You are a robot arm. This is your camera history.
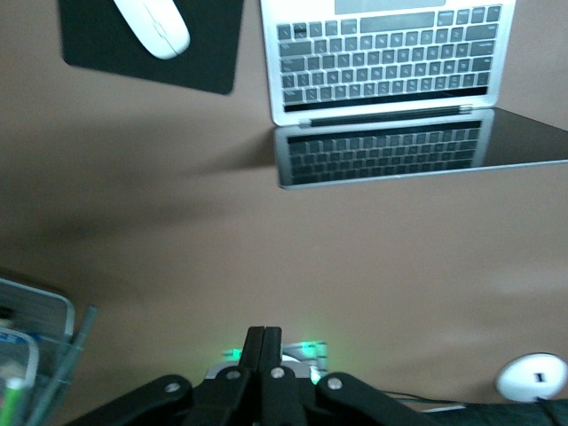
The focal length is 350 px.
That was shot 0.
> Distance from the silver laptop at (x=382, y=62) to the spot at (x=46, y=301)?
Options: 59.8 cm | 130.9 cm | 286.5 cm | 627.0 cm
59.8 cm
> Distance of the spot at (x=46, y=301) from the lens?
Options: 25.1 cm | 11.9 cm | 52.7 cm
52.7 cm
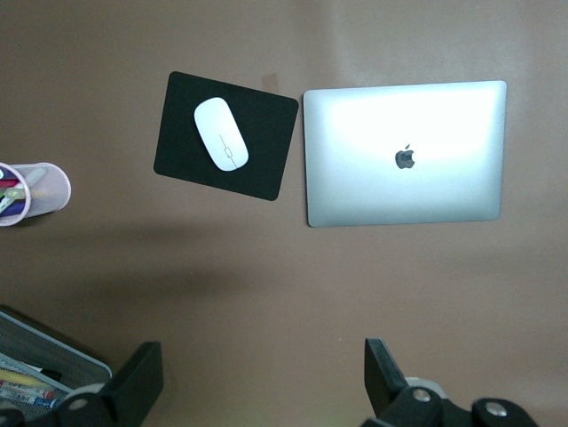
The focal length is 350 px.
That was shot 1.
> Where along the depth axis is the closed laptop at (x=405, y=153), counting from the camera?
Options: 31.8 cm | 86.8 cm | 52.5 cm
52.5 cm
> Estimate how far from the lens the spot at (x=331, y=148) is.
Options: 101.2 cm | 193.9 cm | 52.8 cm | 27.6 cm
52.8 cm
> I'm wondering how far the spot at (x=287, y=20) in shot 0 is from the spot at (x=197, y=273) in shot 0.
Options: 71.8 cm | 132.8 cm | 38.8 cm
38.8 cm
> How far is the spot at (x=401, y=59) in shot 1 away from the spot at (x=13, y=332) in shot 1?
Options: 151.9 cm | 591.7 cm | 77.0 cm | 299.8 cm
77.0 cm
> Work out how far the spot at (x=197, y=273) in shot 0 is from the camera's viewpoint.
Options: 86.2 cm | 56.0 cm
56.0 cm
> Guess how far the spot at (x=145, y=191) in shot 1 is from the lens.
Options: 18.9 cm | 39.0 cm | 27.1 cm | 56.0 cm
56.0 cm
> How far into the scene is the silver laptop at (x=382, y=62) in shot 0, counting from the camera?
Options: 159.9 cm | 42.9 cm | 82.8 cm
42.9 cm
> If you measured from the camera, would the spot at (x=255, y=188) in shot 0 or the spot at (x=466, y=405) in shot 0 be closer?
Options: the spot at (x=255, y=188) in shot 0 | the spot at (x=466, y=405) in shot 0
the spot at (x=255, y=188) in shot 0
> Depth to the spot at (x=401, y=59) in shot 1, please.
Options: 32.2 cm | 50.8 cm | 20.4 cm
50.8 cm
